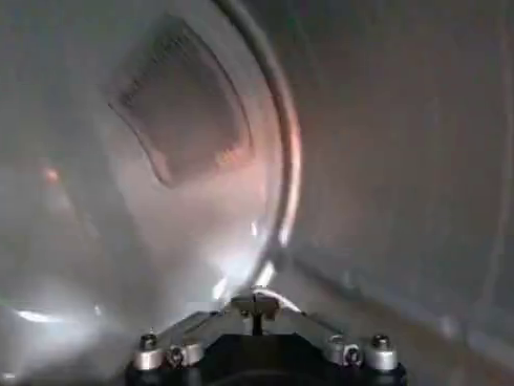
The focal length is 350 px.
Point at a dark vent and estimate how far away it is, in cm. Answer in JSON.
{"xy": [201, 138], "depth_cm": 54.9}
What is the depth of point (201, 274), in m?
0.594
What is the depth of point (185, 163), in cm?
55.6
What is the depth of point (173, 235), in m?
0.571
